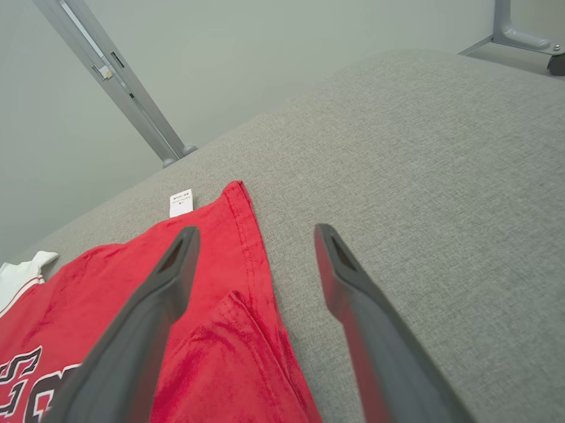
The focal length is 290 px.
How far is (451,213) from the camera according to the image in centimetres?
20.8

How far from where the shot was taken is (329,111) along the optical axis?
13.67 inches

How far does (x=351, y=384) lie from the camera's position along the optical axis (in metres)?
0.16

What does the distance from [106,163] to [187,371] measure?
0.62 meters

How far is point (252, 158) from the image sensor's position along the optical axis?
32.9 cm

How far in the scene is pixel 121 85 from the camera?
1.848ft

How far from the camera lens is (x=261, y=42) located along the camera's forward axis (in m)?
0.62

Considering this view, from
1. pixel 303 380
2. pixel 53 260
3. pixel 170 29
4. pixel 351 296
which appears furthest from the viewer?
pixel 170 29

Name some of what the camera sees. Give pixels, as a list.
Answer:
- jersey (116, 305)

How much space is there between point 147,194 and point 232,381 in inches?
11.11

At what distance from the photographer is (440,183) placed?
22.7 centimetres

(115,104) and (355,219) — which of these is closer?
(355,219)

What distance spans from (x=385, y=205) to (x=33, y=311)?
0.34 metres

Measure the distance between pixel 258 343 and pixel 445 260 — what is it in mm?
123

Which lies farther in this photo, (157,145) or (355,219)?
(157,145)

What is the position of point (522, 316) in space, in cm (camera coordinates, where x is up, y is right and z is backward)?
(-5.4, 12.2, -15.9)

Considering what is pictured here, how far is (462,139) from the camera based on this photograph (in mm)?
252

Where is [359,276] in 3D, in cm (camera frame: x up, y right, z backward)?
(-1.8, 2.2, -8.5)
